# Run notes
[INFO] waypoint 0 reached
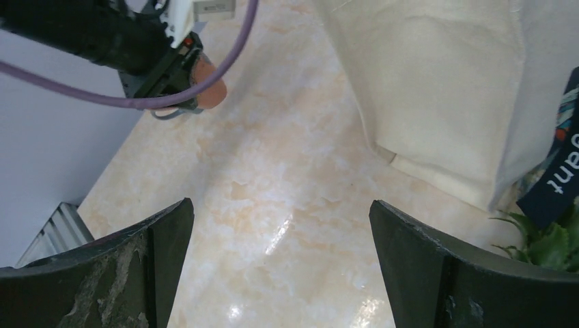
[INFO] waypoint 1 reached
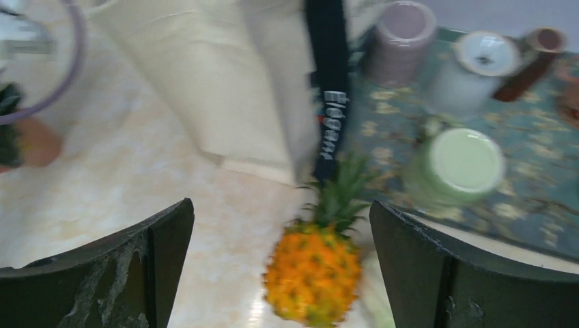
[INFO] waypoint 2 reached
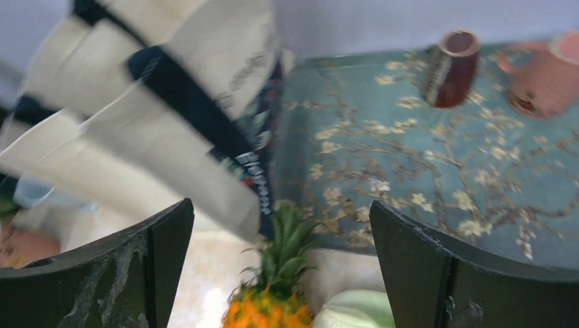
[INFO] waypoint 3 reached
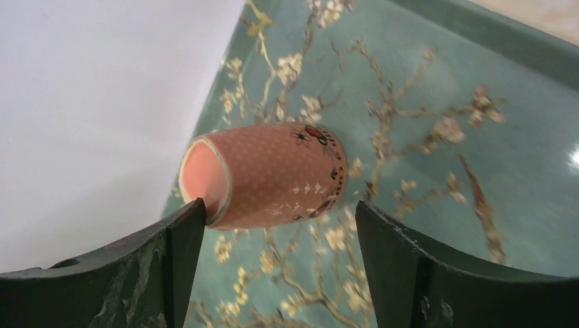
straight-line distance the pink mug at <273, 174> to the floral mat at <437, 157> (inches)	3.5
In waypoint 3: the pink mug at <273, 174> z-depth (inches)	6.0
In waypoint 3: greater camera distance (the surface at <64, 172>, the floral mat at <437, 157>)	surface at <64, 172>
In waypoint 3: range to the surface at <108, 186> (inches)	12.2
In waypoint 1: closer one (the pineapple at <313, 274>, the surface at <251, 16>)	surface at <251, 16>
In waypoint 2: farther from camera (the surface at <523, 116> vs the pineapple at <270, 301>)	surface at <523, 116>
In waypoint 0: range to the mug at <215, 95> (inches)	16.2
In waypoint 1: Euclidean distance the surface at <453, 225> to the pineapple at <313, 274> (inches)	8.4
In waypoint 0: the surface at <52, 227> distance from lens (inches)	24.5
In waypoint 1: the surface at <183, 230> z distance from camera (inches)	5.3
